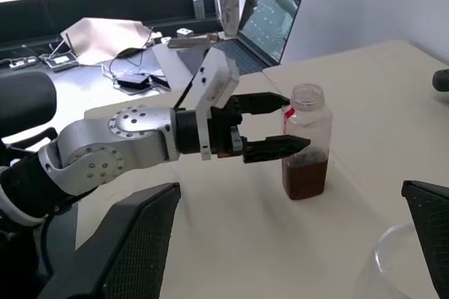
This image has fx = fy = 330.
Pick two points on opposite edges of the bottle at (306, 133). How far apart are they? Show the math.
True span: about 15.7 cm
Edges: (304, 198), (309, 83)
Apparent span = sqrt((309 - 304)^2 + (198 - 83)^2) = 115 px
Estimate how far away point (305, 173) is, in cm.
44.1
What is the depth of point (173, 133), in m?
0.362
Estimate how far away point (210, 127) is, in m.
0.363
